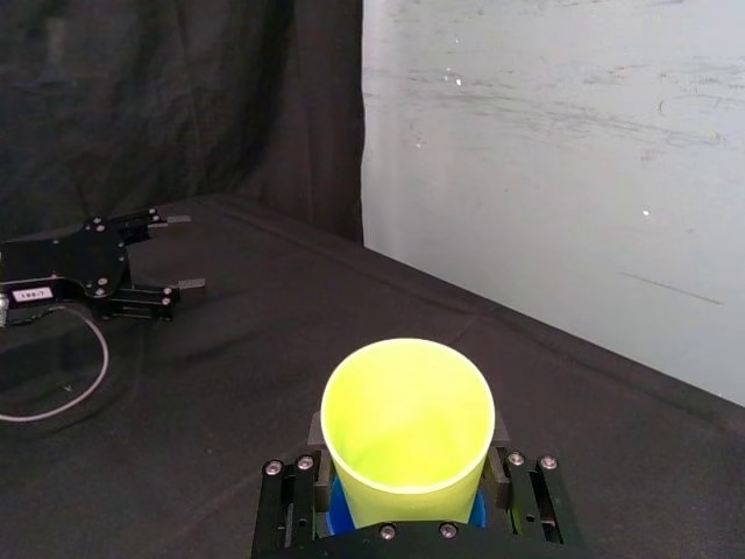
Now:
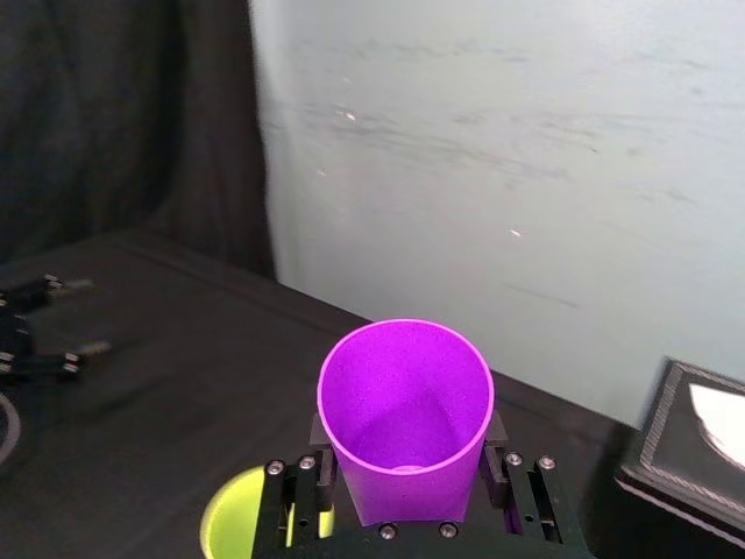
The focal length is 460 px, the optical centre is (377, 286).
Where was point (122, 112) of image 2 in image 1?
[226, 70]
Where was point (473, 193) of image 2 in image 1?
[597, 167]
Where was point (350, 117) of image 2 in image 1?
[458, 82]
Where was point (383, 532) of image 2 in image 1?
on the gripper
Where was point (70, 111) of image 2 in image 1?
[178, 66]
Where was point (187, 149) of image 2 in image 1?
[285, 114]
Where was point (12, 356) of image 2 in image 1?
[107, 281]
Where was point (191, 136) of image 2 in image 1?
[290, 101]
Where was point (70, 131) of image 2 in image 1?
[176, 86]
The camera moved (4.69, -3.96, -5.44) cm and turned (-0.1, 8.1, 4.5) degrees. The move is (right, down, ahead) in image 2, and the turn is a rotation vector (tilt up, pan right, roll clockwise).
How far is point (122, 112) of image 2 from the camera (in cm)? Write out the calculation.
Match in image 1: (226, 70)
Lens distortion: small
With the camera's turn undone = (226, 70) rotated by (0.1, -8.1, -4.5) degrees = (132, 71)
Parallax in y = 71 - 112 = -41 px
Pixels from centre = 71 - 286 = -215 px
Depth = (focal length * move down - pixels from centre * move ahead) / parallax = (460 * (-3.96) - (-215) * (-5.44)) / (-41) = (-1821.6 - 1169.6) / (-41) = -2991.2 / (-41) = 73.0 cm
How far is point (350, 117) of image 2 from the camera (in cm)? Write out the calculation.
Match in image 1: (458, 82)
Lens distortion: small
With the camera's turn undone = (458, 82) rotated by (0.1, -8.1, -4.5) degrees = (376, 80)
Parallax in y = 80 - 117 = -37 px
Pixels from centre = 80 - 286 = -206 px
Depth = (focal length * move down - pixels from centre * move ahead) / parallax = (460 * (-3.96) - (-206) * (-5.44)) / (-37) = (-1821.6 - 1120.64) / (-37) = -2942.24 / (-37) = 79.5 cm
